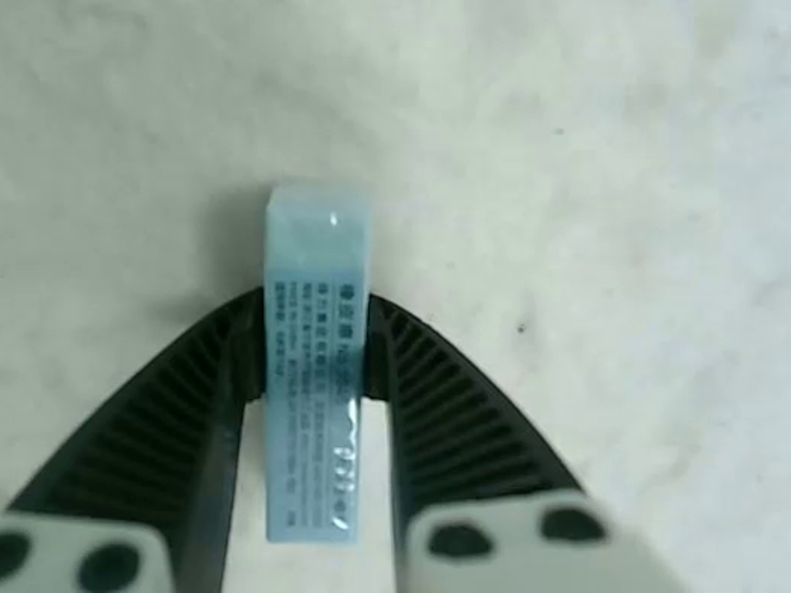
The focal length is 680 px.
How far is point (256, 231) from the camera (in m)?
0.143
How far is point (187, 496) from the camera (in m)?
0.085
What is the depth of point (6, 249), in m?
0.142
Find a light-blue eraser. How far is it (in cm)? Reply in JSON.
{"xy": [318, 225], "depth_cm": 12.0}
